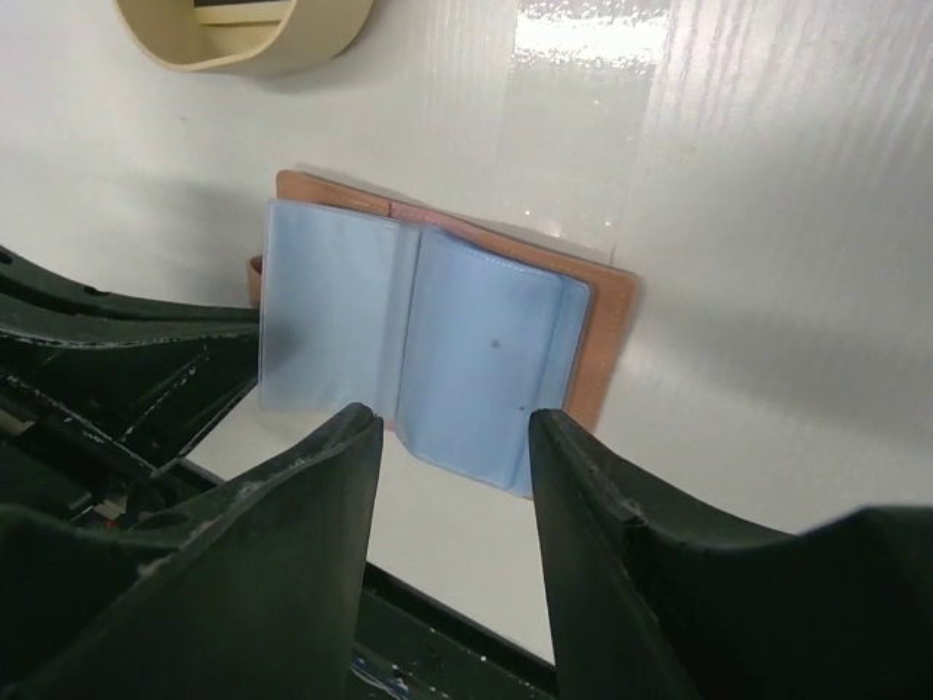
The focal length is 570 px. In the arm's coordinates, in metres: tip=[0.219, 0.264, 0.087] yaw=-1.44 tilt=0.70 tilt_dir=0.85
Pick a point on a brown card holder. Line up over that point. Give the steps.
Brown card holder: pixel (614, 285)
Where the gripper would land: (548, 339)
Gap right in the image ≈ 0.020 m
Gap up in the image ≈ 0.022 m
Image right, in the arm's axes = (cos(yaw), sin(yaw)) = (cos(-1.44), sin(-1.44)) = (0.130, -0.991)
Image up, in the arm's axes = (-sin(yaw), cos(yaw)) = (0.991, 0.130)
Move = gap right × image right + gap up × image up = 0.020 × (0.130, -0.991) + 0.022 × (0.991, 0.130) = (0.024, -0.017) m
Goal = tip + move = (0.219, 0.264) + (0.024, -0.017) = (0.243, 0.247) m
Distance to move = √(0.024² + (-0.017)²) = 0.029 m
Lined up already (within 0.02 m)? 0.029 ≥ 0.02, so no
